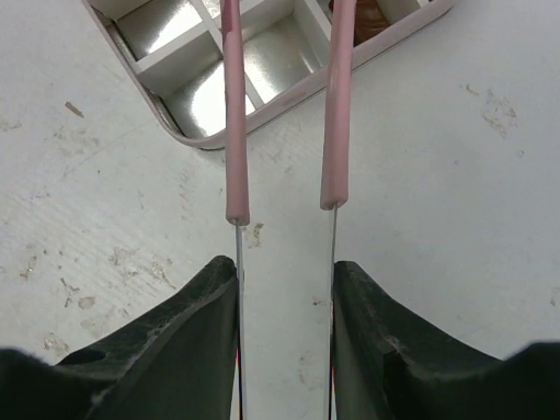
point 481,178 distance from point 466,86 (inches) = 2.2
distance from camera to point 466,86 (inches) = 10.8
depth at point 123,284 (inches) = 11.1
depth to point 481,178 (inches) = 10.9
